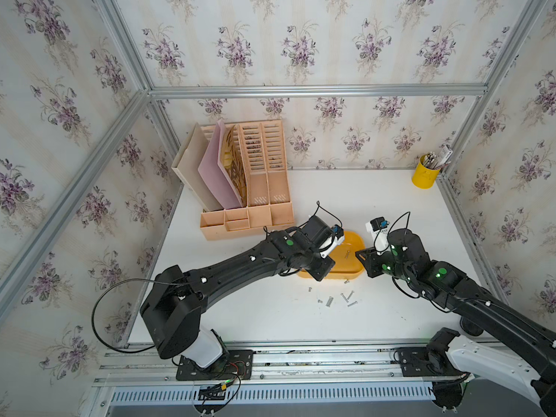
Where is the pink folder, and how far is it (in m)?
(227, 197), 0.974 m
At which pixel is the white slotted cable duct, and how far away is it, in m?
(116, 399), 0.701 m
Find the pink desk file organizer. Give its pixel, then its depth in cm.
(253, 163), 116.4 cm
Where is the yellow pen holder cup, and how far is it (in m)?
(424, 176), 1.115 m
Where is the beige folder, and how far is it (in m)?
(188, 163), 0.848 m
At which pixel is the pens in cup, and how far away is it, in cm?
(438, 162), 109.5 cm
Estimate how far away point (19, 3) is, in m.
0.55
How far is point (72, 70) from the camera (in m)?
0.67
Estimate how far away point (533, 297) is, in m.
0.82
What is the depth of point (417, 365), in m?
0.74
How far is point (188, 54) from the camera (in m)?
0.89
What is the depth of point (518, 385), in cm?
49.3
